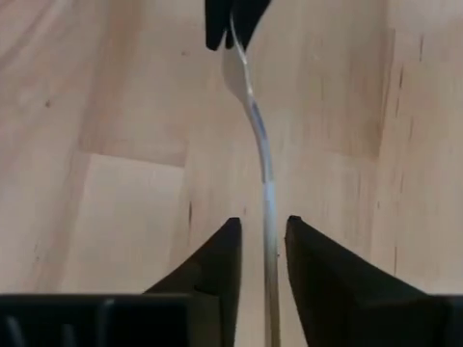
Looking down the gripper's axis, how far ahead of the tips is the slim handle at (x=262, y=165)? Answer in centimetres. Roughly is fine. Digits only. 4
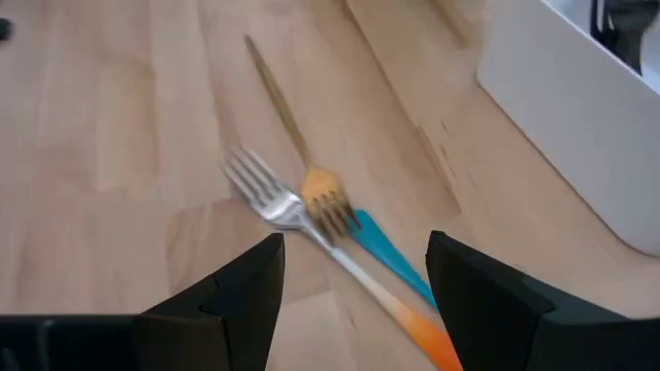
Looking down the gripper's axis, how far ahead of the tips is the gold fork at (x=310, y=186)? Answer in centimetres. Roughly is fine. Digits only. 11
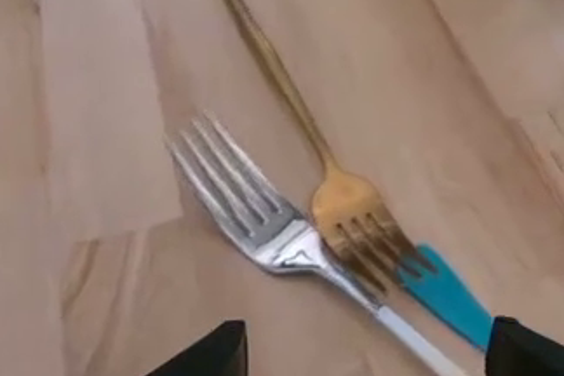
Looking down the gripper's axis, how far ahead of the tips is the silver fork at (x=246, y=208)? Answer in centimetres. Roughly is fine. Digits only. 10
